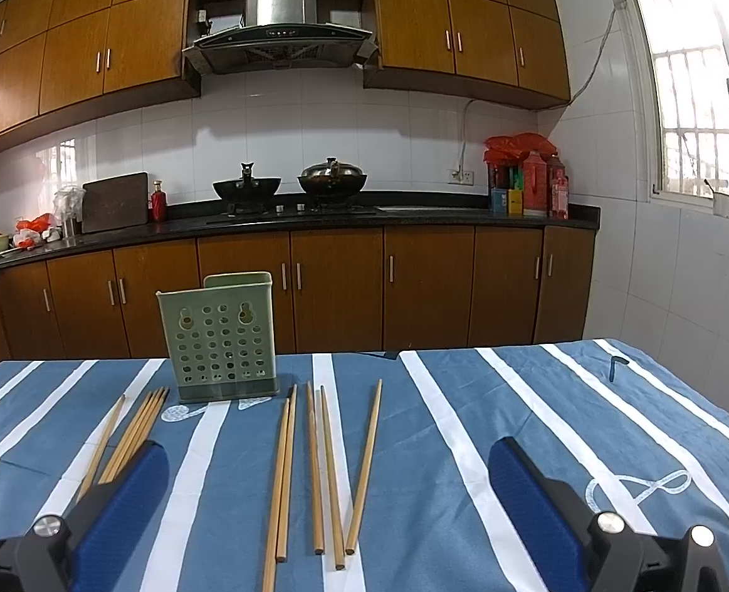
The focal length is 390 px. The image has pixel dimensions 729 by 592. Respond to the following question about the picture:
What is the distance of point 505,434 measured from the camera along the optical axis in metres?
0.379

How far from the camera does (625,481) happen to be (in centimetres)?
28.3

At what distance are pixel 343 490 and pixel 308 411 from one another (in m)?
0.134

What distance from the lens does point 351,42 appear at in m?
1.538

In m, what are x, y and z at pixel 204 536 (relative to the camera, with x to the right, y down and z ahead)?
(-0.121, 0.183, 0.235)

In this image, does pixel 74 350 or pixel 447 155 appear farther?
pixel 447 155

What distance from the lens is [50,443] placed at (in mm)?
309

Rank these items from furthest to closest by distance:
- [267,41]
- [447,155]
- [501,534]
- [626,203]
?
[447,155] → [626,203] → [267,41] → [501,534]

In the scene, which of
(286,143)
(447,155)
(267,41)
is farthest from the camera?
(447,155)

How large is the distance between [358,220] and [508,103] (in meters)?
1.382

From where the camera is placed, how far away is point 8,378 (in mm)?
436

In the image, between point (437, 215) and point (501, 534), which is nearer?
point (501, 534)

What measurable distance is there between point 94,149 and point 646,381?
2.544 metres

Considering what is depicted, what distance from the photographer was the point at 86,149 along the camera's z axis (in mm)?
1699

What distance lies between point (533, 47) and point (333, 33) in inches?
44.07

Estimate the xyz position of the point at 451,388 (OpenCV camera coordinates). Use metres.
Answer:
(0.114, 0.119, 0.485)

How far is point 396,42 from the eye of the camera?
5.143ft

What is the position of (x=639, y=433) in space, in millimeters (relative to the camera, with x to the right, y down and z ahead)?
(338, 152, 357)

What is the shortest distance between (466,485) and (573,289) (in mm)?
1846

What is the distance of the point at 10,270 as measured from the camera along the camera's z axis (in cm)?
125.0

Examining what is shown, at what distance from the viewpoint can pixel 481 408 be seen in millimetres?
434

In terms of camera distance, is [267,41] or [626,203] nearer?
[267,41]

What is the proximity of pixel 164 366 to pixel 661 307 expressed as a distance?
1854 millimetres
